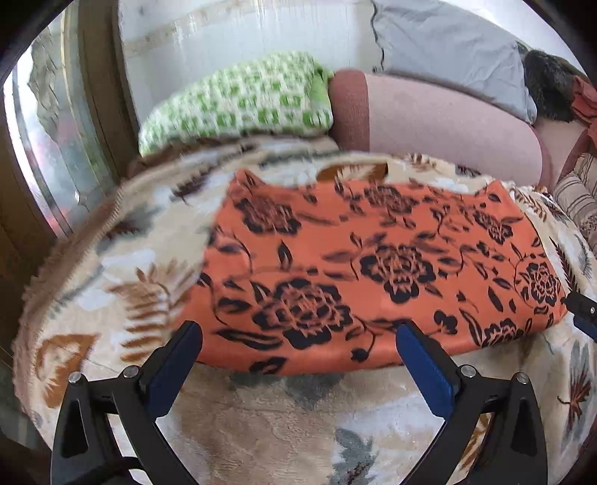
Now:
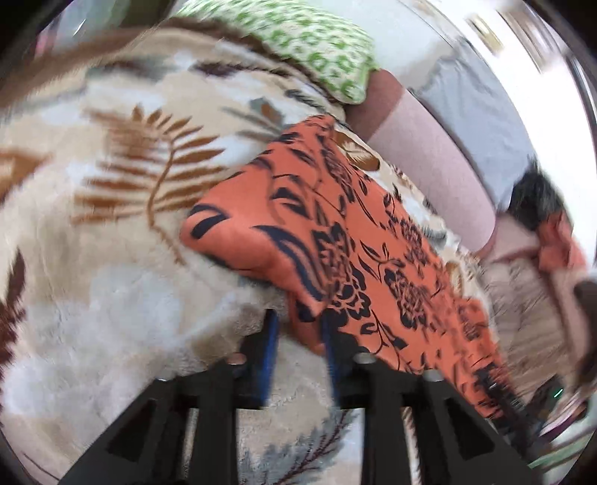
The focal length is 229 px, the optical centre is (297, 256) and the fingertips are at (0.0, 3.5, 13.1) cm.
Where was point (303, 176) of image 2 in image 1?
[234, 271]
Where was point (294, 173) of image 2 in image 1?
[226, 276]
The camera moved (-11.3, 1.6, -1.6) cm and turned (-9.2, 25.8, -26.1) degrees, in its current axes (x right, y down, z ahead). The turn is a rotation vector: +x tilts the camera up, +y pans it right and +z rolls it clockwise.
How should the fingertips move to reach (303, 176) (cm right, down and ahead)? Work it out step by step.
In image 1: (234, 271)
Lens distortion: small
Corrected for the turn = (234, 271) rotated by (9.2, -25.8, 26.1) degrees = (108, 168)
Disparity in x = 108 - 303 = -195 px
Pixels from centre = 108 - 297 = -189 px
Depth = (focal length · move right - pixels from centre · move ahead) / disparity = (229 · (-11.3) - (-189) · (-1.6)) / (-195) = (-2587.7 - 302.4) / (-195) = -2890.1 / (-195) = 14.8 cm
Right of the camera ≈ 0.4 cm
Down from the camera ≈ -5.4 cm
From the fingertips = (right, down, depth) - fingertips = (0.4, -5.4, 14.8) - (0.0, 3.5, 13.1) = (0.4, -8.9, 1.7) cm
Would the fingertips close on that exact spot? no
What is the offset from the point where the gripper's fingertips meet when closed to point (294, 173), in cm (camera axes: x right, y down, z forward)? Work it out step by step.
In image 1: (226, 276)
Lens distortion: small
Corrected for the turn = (226, 276) rotated by (9.2, -25.8, 26.1) degrees = (93, 168)
Disparity in x = 93 - 294 = -201 px
Pixels from centre = 93 - 297 = -204 px
Depth = (focal length · move right - pixels from centre · move ahead) / disparity = (229 · (-11.3) - (-204) · (-1.6)) / (-201) = (-2587.7 - 326.4) / (-201) = -2914.1 / (-201) = 14.5 cm
Right of the camera ≈ -0.2 cm
Down from the camera ≈ -5.6 cm
From the fingertips = (right, down, depth) - fingertips = (-0.2, -5.6, 14.5) - (0.0, 3.5, 13.1) = (-0.2, -9.1, 1.4) cm
Would the fingertips close on that exact spot? no
